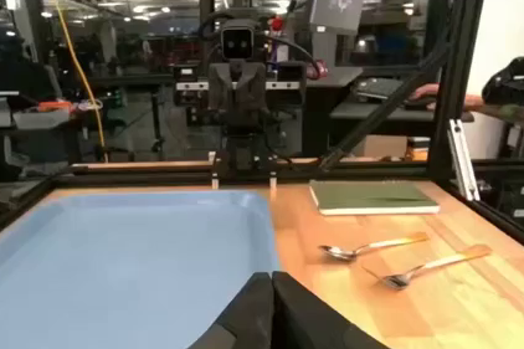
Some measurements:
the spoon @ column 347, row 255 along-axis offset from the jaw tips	0.39m.
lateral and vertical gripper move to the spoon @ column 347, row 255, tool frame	Right by 0.14m / down by 0.17m.
